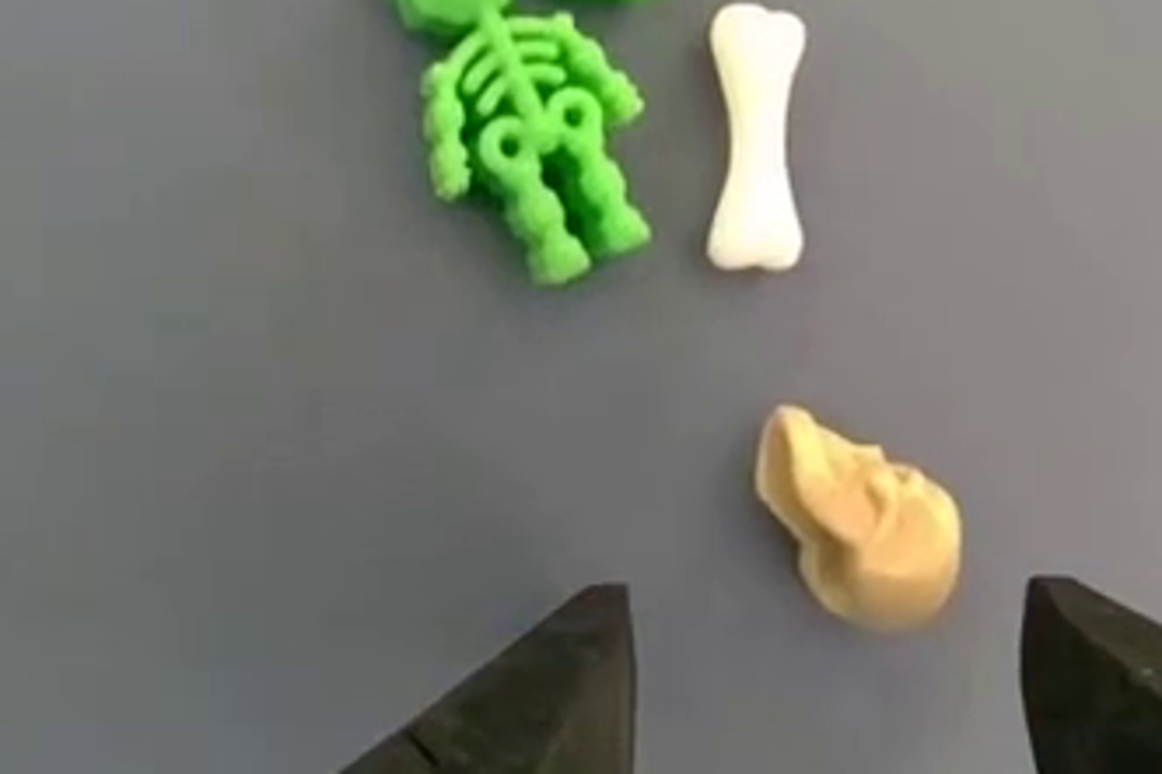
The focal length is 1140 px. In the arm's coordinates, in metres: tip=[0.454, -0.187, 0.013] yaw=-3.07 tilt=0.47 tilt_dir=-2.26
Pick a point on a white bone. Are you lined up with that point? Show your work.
White bone: pixel (757, 134)
Where the gripper would land: (774, 636)
Error right in the picture ≈ -0.005 m
Error up in the picture ≈ 0.051 m
Picture right, in the arm's axes = (cos(yaw), sin(yaw)) = (cos(-3.07), sin(-3.07)) = (-0.997, -0.072)
Picture up, in the arm's axes = (-sin(yaw), cos(yaw)) = (0.072, -0.997)
Move = error right × picture right + error up × picture up = -0.005 × (-0.997, -0.072) + 0.051 × (0.072, -0.997) = (0.009, -0.050) m
Goal = tip + move = (0.454, -0.187) + (0.009, -0.050) = (0.463, -0.237) m
Length of the move = √(0.009² + (-0.050)²) = 0.051 m
Lined up (within 0.02 m)? 0.051 ≥ 0.02, so no
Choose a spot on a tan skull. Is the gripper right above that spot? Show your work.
Tan skull: pixel (859, 516)
Where the gripper would land: (774, 636)
Error right in the picture ≈ 0.004 m
Error up in the picture ≈ 0.014 m
Picture right, in the arm's axes = (cos(yaw), sin(yaw)) = (cos(-3.07), sin(-3.07)) = (-0.997, -0.072)
Picture up, in the arm's axes = (-sin(yaw), cos(yaw)) = (0.072, -0.997)
Move = error right × picture right + error up × picture up = 0.004 × (-0.997, -0.072) + 0.014 × (0.072, -0.997) = (-0.003, -0.014) m
Goal = tip + move = (0.454, -0.187) + (-0.003, -0.014) = (0.451, -0.201) m
Length of the move = √((-0.003)² + (-0.014)²) = 0.014 m
Lined up (within 0.02 m)? 0.014 < 0.02, so yes
